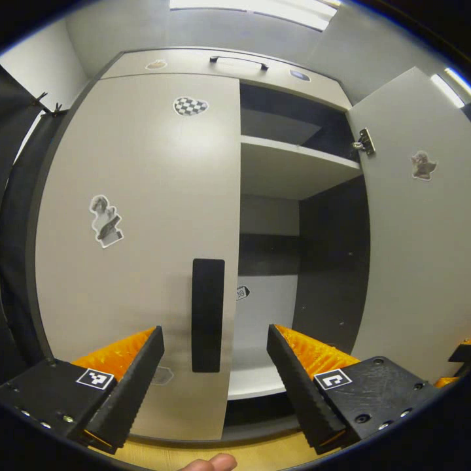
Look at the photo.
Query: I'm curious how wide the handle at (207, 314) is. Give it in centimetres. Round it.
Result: roughly 3 cm
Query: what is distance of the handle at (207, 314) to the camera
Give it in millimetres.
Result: roughly 182 mm
